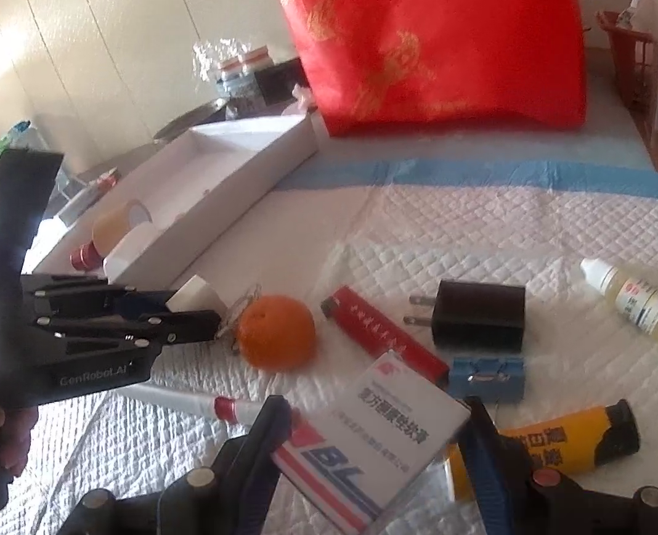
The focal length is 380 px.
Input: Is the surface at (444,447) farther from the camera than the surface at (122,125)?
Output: No
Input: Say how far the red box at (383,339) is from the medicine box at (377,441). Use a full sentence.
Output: The segment joining the red box at (383,339) and the medicine box at (377,441) has a length of 3.2 inches.
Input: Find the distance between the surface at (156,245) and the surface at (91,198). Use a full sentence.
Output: A straight line from the surface at (156,245) to the surface at (91,198) would be 31.9 inches long.
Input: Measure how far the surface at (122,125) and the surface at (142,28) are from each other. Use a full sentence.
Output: As the crow flies, the surface at (122,125) to the surface at (142,28) is 16.1 inches.
